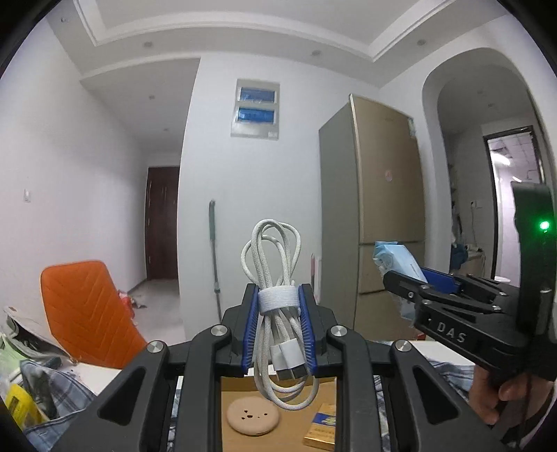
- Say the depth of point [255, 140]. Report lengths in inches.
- About 52.5 in
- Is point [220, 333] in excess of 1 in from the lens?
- Yes
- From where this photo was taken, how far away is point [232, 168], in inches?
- About 51.3 in
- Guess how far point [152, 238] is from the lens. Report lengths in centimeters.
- About 347.2 cm
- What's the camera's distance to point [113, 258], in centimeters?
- About 222.5 cm
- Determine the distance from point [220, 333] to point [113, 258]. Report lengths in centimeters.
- About 307.8 cm
